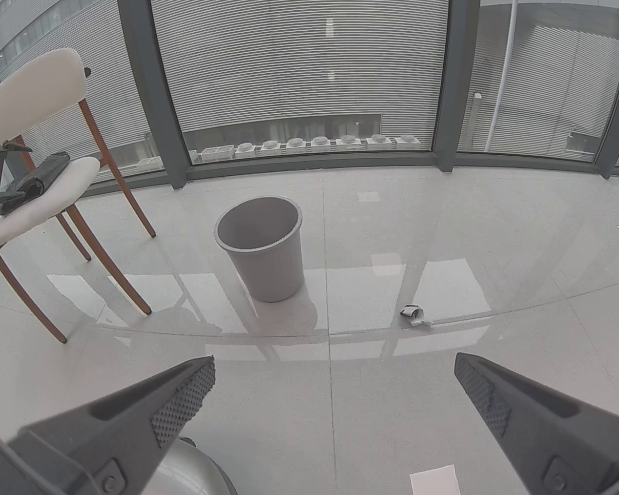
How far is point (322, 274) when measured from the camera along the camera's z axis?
791 millimetres

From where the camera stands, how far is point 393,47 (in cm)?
93.5

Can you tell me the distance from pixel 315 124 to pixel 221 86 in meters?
0.520

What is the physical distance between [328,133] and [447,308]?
1.034 m

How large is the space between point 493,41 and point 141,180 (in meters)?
2.093

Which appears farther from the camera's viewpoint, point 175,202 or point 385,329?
point 175,202

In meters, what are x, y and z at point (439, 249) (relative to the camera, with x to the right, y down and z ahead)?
(0.450, 0.009, 0.811)

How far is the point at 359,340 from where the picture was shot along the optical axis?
620 millimetres

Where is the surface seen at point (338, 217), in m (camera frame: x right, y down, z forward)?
(0.114, -0.118, 0.992)

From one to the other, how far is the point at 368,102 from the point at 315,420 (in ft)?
4.287

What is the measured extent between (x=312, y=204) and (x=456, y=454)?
38.08 inches

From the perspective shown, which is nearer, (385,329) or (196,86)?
(385,329)

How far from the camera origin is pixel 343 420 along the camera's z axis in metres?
0.484

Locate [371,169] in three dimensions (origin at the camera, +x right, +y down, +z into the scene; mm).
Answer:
(319, -406, 1261)

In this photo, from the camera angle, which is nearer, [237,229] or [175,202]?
[237,229]

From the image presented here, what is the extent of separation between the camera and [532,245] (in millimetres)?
758

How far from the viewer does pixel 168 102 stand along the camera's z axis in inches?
43.22

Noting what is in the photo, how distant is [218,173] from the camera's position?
1.335 metres

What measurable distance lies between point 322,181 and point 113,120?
127.2 centimetres

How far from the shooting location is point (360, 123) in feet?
3.966

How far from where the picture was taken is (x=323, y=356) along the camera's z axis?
0.598 m
